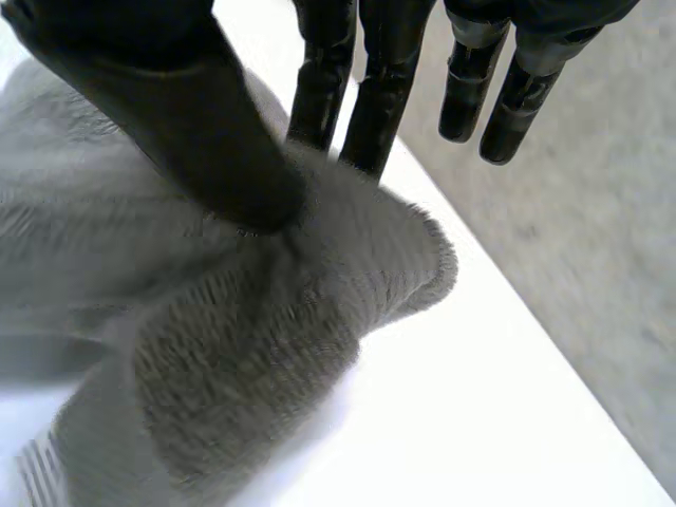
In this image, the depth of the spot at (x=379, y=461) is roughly 38.7 centimetres.
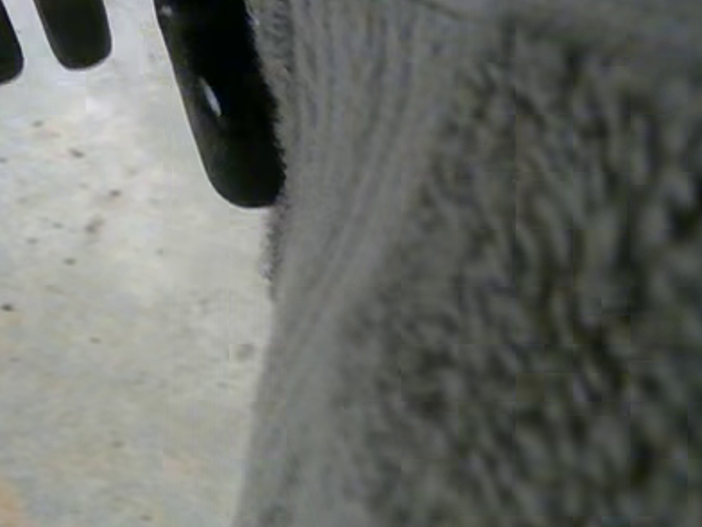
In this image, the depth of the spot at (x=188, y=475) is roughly 55.5 centimetres.
